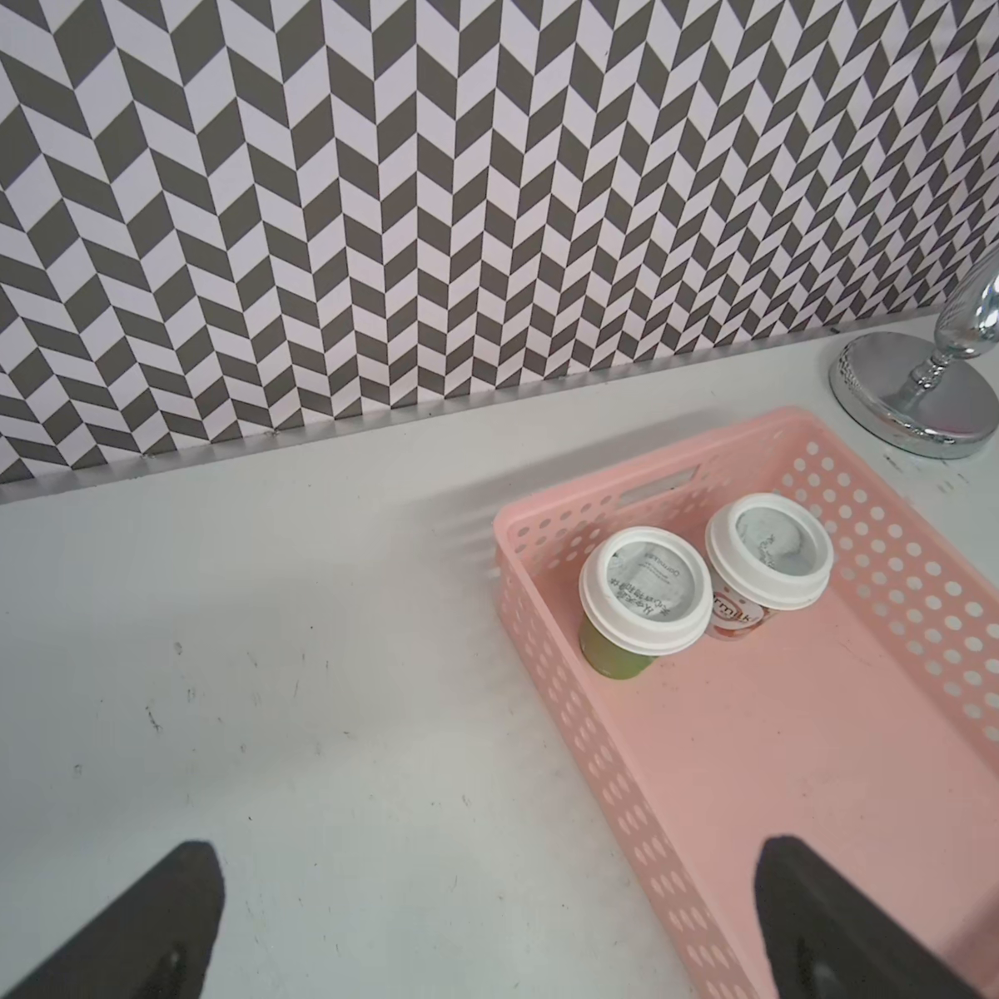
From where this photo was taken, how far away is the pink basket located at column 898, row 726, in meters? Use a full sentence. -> The distance from the camera to the pink basket located at column 898, row 726 is 0.358 meters.
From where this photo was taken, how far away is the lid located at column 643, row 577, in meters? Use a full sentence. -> The distance from the camera to the lid located at column 643, row 577 is 0.321 meters.
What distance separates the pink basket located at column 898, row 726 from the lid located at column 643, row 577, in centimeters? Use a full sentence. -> The distance separating the pink basket located at column 898, row 726 and the lid located at column 643, row 577 is roughly 20.1 centimeters.
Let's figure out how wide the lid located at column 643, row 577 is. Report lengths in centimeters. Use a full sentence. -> The breadth of the lid located at column 643, row 577 is about 6.9 centimeters.
